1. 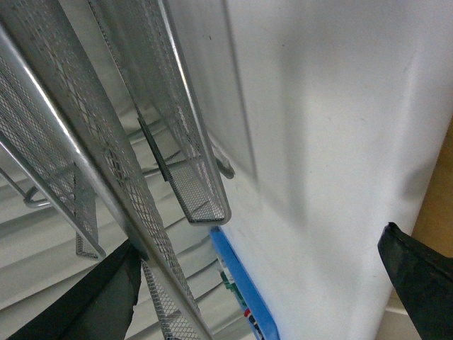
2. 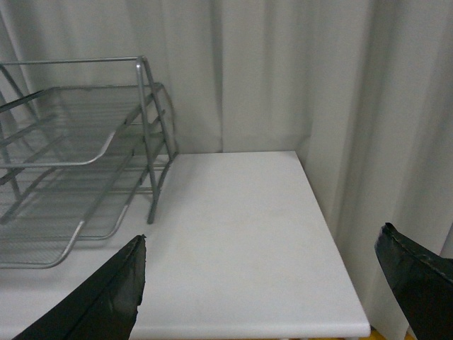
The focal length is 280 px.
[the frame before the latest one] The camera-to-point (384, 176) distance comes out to 11.5 cm.
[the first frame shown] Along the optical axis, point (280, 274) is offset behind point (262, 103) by 14.7 cm.
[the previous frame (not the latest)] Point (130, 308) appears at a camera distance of 8.7 cm.
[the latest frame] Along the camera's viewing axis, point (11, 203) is 54.0 cm out.
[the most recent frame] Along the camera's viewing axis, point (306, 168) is 71.2 cm out.
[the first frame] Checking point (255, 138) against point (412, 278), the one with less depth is point (412, 278).
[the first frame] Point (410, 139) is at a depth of 9.7 cm.
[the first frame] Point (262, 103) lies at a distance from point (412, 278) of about 13.4 cm.
